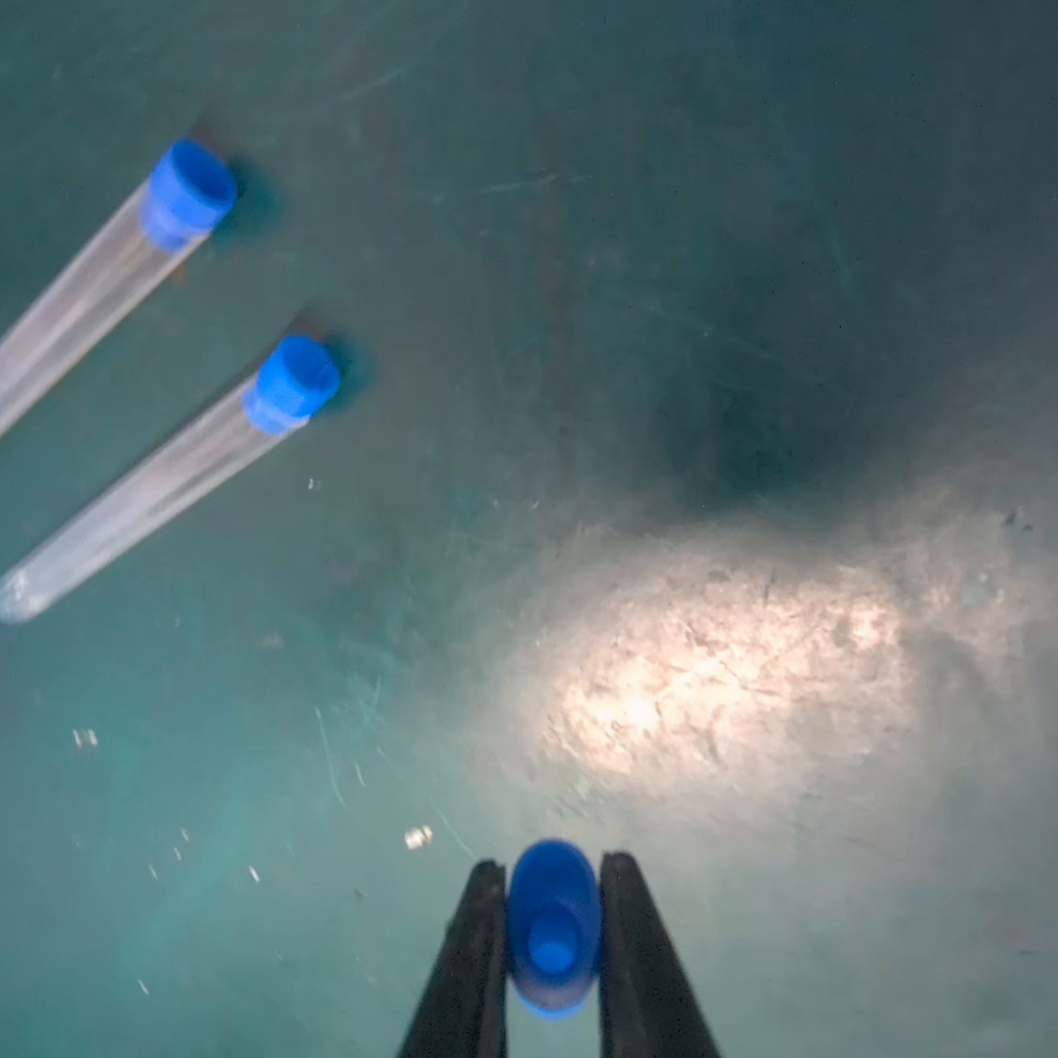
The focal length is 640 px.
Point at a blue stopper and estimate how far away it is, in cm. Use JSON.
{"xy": [190, 197], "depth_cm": 14.5}
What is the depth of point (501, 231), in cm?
13.5
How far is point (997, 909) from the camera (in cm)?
14.0
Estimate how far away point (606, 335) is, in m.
0.134
